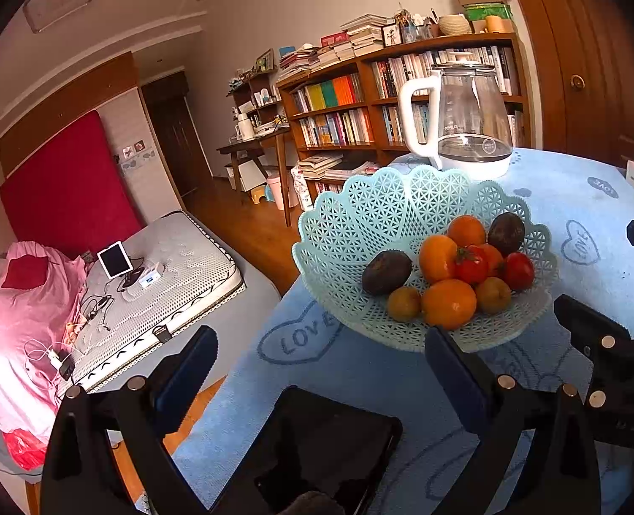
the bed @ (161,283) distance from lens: 41 in
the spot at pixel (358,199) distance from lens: 10 in
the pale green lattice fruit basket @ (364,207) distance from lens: 10 in
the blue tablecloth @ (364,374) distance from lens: 6 in
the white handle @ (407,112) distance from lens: 13 in
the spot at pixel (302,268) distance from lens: 7 in
